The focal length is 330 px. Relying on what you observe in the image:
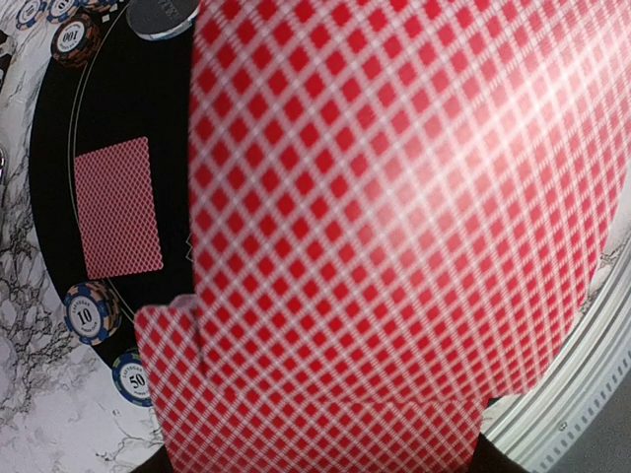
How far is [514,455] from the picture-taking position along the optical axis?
0.759 feet

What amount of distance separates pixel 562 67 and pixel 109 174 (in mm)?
237

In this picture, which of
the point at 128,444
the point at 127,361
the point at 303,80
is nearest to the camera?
the point at 303,80

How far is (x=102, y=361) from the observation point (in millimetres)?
202

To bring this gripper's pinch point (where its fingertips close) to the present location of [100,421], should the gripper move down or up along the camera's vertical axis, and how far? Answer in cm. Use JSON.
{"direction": "down", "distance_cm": 9.3}

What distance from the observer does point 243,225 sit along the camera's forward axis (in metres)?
0.045

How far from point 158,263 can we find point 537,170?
0.686 ft

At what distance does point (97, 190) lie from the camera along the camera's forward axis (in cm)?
19.1

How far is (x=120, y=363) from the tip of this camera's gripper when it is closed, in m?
0.160

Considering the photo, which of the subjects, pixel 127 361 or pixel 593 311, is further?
pixel 593 311

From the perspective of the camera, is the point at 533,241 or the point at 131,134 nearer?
the point at 533,241

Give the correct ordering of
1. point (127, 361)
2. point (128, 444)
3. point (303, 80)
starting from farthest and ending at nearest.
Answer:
1. point (128, 444)
2. point (127, 361)
3. point (303, 80)

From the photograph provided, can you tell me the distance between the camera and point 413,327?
49 mm

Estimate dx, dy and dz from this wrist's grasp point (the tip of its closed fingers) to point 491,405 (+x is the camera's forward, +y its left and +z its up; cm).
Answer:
(12.8, -13.5, -7.6)

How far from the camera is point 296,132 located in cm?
4.1

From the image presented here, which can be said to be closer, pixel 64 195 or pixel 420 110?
pixel 420 110

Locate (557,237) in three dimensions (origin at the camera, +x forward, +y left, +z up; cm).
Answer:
(4.5, -3.8, 0.1)

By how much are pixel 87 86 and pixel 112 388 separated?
8.97 inches

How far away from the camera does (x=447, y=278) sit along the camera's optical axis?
47 mm

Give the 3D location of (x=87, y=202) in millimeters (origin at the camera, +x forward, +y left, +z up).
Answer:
(191, 163, 28)

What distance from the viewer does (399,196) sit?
0.144 ft

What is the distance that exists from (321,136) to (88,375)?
10.60 inches

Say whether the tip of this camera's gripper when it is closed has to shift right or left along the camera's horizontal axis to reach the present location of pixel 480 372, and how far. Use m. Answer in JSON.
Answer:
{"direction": "right", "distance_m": 0.027}

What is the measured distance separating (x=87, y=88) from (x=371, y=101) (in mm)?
248

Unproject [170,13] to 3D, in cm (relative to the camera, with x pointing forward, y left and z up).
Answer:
(17.7, 10.5, 16.0)

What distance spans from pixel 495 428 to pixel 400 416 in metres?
0.253

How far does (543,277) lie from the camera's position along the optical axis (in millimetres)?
46
